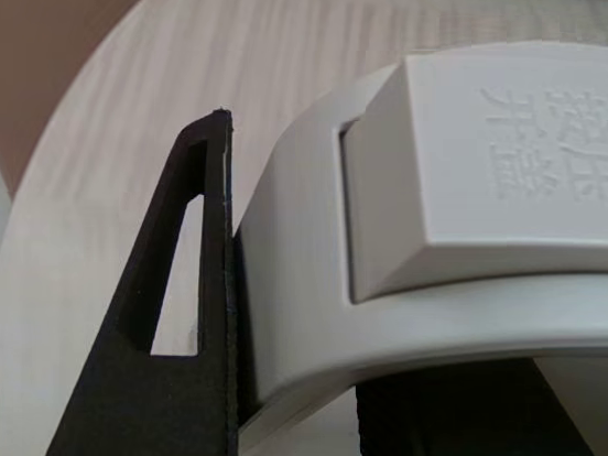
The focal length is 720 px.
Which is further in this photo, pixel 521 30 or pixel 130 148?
pixel 521 30

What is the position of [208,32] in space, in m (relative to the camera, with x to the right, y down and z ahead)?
(-0.050, -0.102, 0.364)

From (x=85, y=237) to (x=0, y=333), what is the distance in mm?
53

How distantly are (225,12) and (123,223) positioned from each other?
0.434 feet

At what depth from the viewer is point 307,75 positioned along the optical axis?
0.364 meters

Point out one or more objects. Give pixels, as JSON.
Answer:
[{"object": "press-to-open lid button", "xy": [532, 176]}]

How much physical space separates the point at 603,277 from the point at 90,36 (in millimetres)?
610

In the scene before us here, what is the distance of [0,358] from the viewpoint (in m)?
0.278

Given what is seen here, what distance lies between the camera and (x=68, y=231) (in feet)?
1.002

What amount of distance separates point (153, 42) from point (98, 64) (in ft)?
0.102

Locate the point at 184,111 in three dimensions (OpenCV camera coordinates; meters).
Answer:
(-0.058, -0.056, 0.341)

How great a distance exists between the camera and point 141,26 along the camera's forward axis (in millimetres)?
359

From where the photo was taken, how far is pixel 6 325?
0.284 meters

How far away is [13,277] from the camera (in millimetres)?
292

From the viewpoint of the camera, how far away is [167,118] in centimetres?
33.8

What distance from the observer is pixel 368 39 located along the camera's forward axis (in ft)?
1.254
